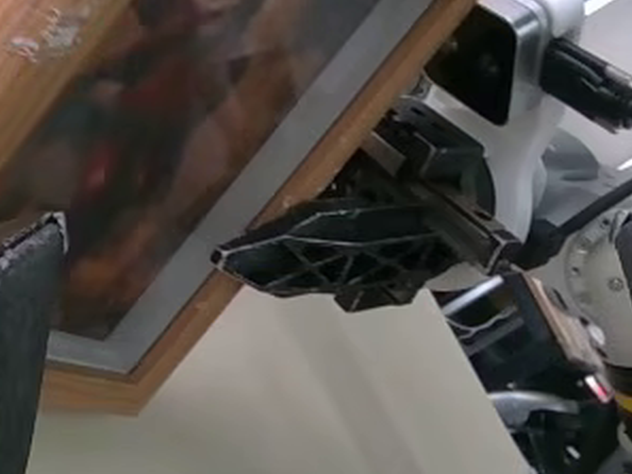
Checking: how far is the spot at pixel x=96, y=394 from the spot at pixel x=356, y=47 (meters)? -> 0.120 m
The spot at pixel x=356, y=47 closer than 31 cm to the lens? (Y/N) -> Y
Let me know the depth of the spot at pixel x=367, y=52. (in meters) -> 0.230 m
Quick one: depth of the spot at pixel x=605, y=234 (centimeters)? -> 29.6 cm
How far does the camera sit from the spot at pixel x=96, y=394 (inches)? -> 9.2 in
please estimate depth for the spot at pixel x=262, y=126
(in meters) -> 0.225 m
